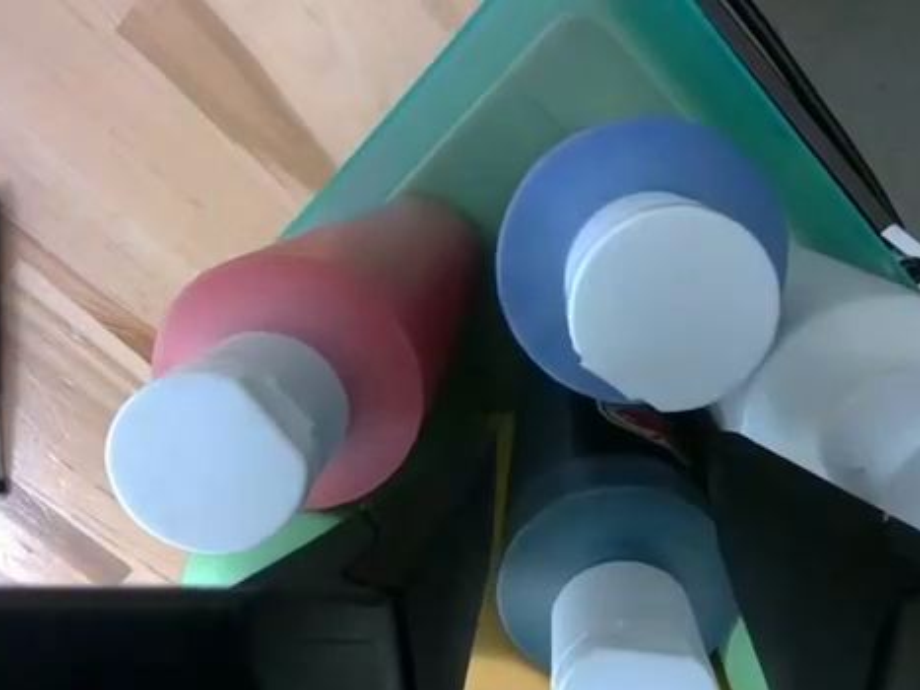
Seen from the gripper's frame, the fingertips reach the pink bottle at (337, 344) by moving 4.3 cm to the left, 2.4 cm up and 0.2 cm back.
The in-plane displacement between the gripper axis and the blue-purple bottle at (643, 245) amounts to 0.3 cm to the right and 4.1 cm up.
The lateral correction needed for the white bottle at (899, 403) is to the right.
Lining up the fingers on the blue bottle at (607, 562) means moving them 0.0 cm to the right and 1.6 cm down.
